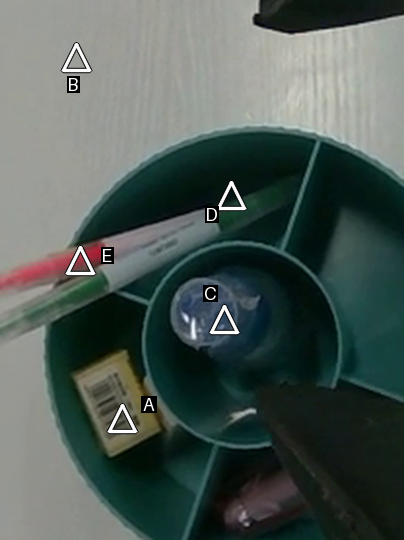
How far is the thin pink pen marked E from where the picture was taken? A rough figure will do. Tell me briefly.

Approximately 276 mm.

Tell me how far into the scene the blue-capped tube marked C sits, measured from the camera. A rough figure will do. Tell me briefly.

Around 204 mm.

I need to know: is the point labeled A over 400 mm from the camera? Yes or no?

no

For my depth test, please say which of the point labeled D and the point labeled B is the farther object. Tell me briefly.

The point labeled B is further away.

